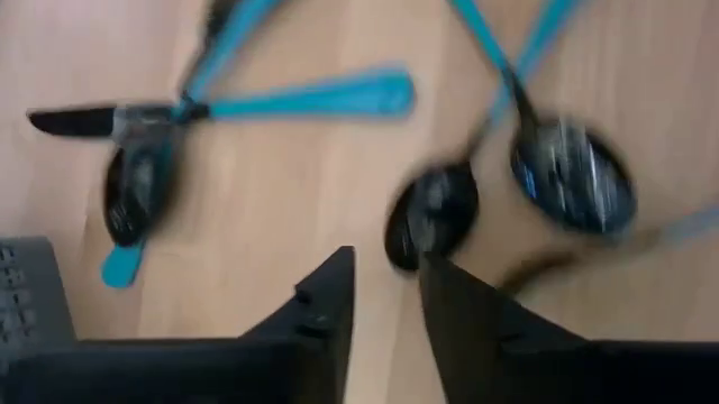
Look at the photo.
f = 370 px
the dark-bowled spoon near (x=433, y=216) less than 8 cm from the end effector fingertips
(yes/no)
yes
